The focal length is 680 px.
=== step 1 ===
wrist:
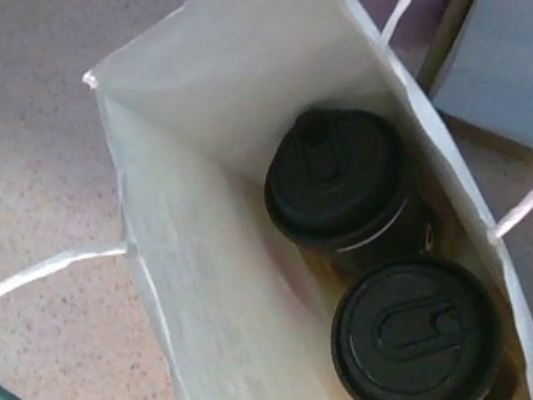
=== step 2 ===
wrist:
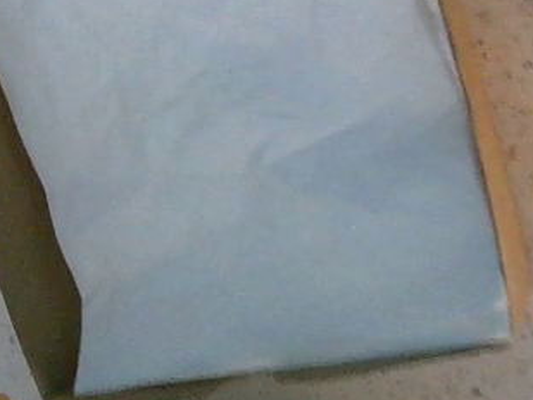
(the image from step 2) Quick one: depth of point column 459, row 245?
0.214 m

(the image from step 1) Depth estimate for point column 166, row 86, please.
0.317 m

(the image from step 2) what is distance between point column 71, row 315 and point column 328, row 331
0.141 m

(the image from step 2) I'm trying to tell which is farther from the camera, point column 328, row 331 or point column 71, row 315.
point column 71, row 315

